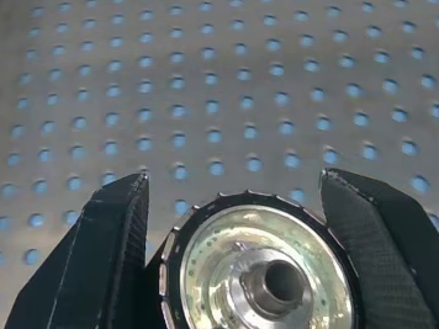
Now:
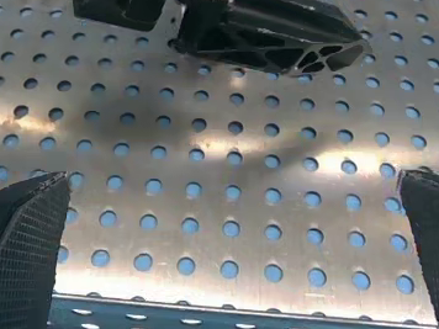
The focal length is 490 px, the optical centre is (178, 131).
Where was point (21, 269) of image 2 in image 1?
on the gripper
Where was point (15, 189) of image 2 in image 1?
on the gripper
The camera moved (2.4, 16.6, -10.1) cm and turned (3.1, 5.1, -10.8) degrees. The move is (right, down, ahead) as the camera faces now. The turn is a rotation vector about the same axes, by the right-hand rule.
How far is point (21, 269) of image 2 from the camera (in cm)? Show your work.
In image 1: it moves with the camera, so can't triangulate
Depth ≈ 7.7 cm
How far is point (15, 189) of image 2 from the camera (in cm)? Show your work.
In image 1: it moves with the camera, so can't triangulate
Depth ≈ 8.9 cm
